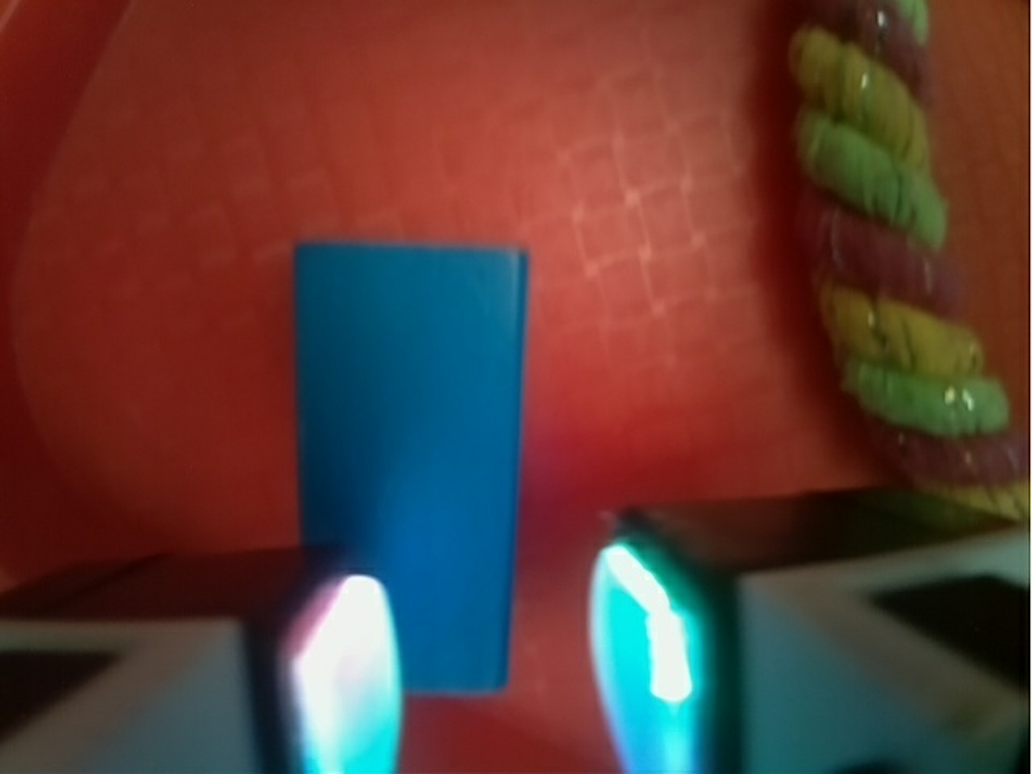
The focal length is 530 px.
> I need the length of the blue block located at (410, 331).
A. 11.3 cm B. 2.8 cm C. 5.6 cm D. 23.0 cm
C
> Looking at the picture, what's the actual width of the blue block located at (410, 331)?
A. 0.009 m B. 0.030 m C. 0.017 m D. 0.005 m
B
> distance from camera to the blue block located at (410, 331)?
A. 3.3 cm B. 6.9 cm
B
